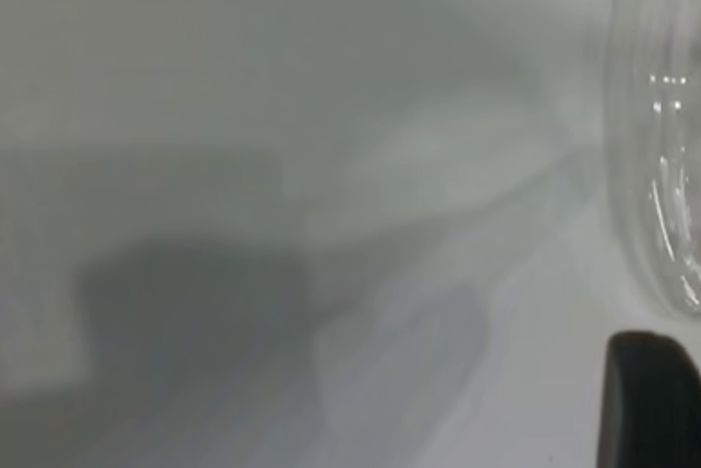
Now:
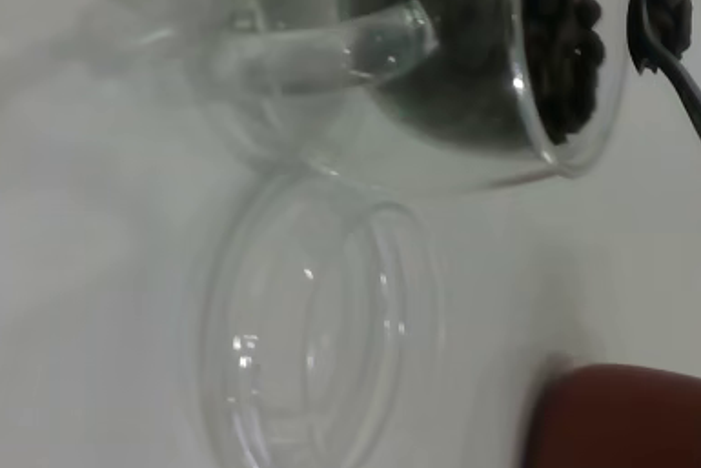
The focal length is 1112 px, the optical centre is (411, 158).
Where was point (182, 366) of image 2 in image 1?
[602, 84]
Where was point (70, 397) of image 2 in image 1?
[495, 84]
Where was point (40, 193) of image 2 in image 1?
out of view
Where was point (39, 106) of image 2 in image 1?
out of view
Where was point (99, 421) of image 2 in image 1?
[521, 129]
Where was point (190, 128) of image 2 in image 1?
out of view
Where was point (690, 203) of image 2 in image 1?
out of view
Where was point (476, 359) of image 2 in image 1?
out of view
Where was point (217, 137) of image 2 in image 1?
out of view
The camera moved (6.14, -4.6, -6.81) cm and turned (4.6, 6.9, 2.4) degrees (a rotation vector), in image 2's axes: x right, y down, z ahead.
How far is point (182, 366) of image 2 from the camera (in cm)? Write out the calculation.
Match in image 1: (602, 84)
Lens distortion: small
Corrected for the turn = (602, 84) rotated by (-4.6, -6.9, -2.4) degrees = (465, 169)
Parallax in x = 465 - 182 = 283 px
Pixels from centre = 465 - 411 = 54 px
Depth = (focal length * move right - pixels from centre * move ahead) / parallax = (1112 * 6.14 - 54 * (-6.81)) / 283 = (6827.68 - (-367.74)) / 283 = 7195.42 / 283 = 25.4 cm
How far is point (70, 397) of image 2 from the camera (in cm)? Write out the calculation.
Match in image 1: (495, 84)
Lens distortion: small
Corrected for the turn = (495, 84) rotated by (-4.6, -6.9, -2.4) degrees = (360, 173)
Parallax in x = 360 - 70 = 290 px
Pixels from centre = 360 - 411 = -51 px
Depth = (focal length * move right - pixels from centre * move ahead) / parallax = (1112 * 6.14 - (-51) * (-6.81)) / 290 = (6827.68 - 347.31) / 290 = 6480.37 / 290 = 22.3 cm
